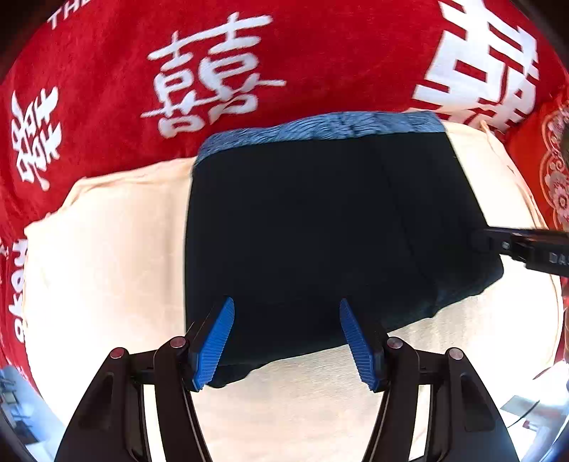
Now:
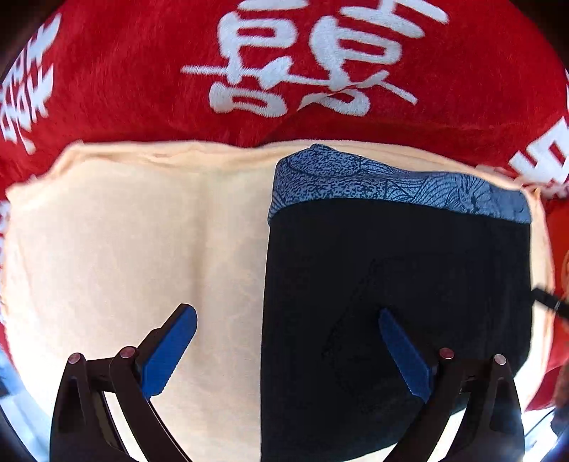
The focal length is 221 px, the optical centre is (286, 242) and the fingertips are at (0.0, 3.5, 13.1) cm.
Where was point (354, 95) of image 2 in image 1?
[246, 98]
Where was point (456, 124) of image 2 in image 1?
[329, 85]
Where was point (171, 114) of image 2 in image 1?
[142, 146]
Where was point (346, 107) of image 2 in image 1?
[243, 108]
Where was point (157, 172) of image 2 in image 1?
[138, 189]
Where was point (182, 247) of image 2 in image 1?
[158, 234]
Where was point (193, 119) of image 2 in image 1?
[155, 146]
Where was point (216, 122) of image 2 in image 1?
[170, 145]
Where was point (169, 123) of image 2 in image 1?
[142, 153]
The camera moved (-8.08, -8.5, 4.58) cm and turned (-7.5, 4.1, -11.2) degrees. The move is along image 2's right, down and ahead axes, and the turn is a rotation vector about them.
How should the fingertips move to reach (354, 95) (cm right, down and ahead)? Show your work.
In image 1: (246, 98)
Lens distortion: too large to triangulate
Depth: about 14.2 cm
Right of the camera: about 5.4 cm
Down from the camera: about -11.8 cm
Offset = (right, down, depth) - fingertips = (5.4, -11.8, 14.2) - (0.0, 3.5, 13.1) = (5.4, -15.3, 1.1) cm
Between the fingers? no
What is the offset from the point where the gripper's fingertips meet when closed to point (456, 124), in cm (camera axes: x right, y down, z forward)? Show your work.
In image 1: (329, 85)
Lens distortion: too large to triangulate
Depth: about 13.8 cm
Right of the camera: about 15.8 cm
Down from the camera: about -11.1 cm
Offset = (right, down, depth) - fingertips = (15.8, -11.1, 13.8) - (0.0, 3.5, 13.1) = (15.8, -14.6, 0.7) cm
Between the fingers? no
